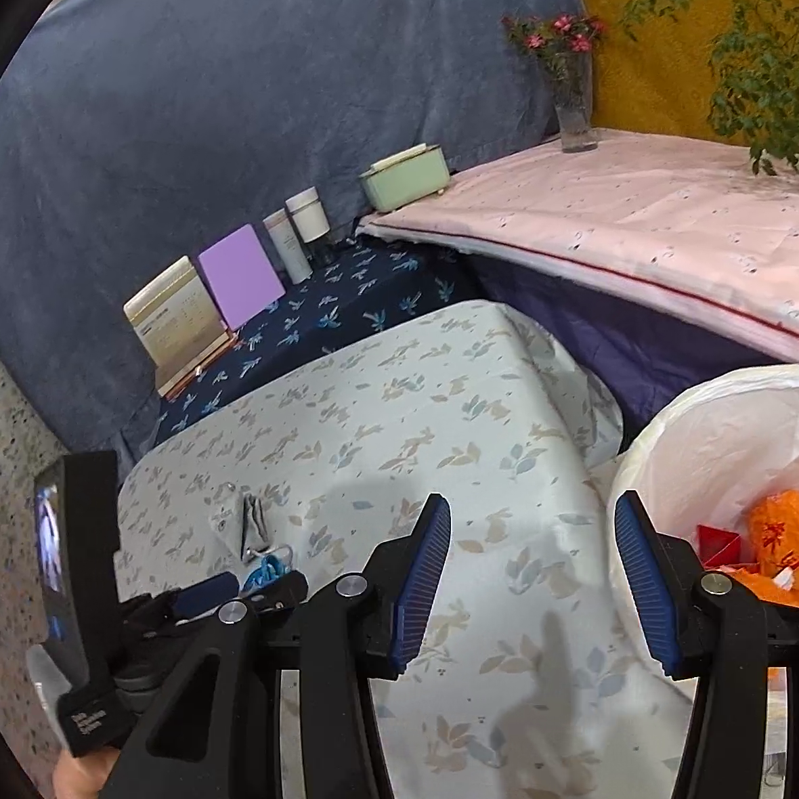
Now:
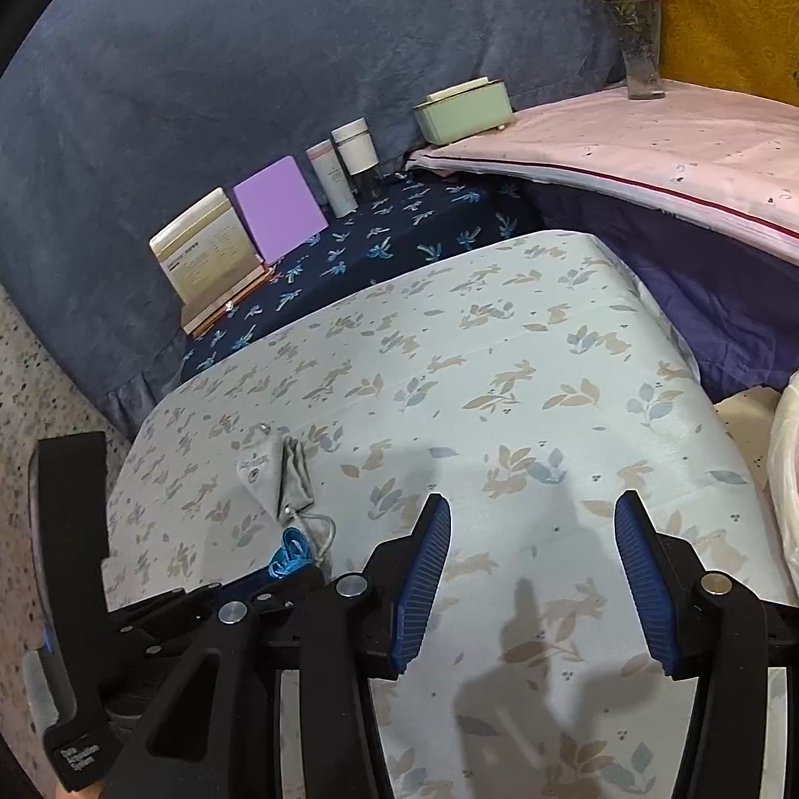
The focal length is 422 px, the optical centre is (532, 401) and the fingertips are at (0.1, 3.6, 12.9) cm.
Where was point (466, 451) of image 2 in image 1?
[378, 503]
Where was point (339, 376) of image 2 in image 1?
[288, 443]
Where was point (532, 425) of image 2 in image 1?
[428, 482]
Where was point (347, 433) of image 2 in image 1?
[293, 490]
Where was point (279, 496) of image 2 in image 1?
[242, 542]
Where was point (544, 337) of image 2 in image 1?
[444, 407]
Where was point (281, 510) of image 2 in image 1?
[244, 553]
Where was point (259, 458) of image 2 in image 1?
[226, 511]
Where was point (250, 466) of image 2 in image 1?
[219, 518]
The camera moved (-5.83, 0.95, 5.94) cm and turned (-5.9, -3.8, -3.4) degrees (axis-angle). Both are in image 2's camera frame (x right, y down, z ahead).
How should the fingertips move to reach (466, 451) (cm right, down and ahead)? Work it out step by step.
Same point in image 1: (378, 503)
Lens distortion: too large to triangulate
Depth ≈ 24.1 cm
Right of the camera = (x - centre x) · depth / focal length = (466 - 532) · 24.1 / 422 = -3.8 cm
Down from the camera = (y - centre y) · depth / focal length = (451 - 401) · 24.1 / 422 = 2.9 cm
Offset = (right, down, depth) - fingertips = (-3.8, 2.9, 24.1) - (0.1, 3.6, 12.9) = (-3.9, -0.7, 11.2) cm
Is that point where the fingertips would close? no
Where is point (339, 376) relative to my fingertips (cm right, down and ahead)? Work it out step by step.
Same point in image 1: (288, 443)
Lens distortion: too large to triangulate
Depth ≈ 32.6 cm
Right of the camera ≈ -16.1 cm
Down from the camera ≈ -2.1 cm
Offset = (right, down, depth) - fingertips = (-16.1, -2.1, 32.6) - (0.1, 3.6, 12.9) = (-16.2, -5.7, 19.7) cm
Is that point where the fingertips would close? no
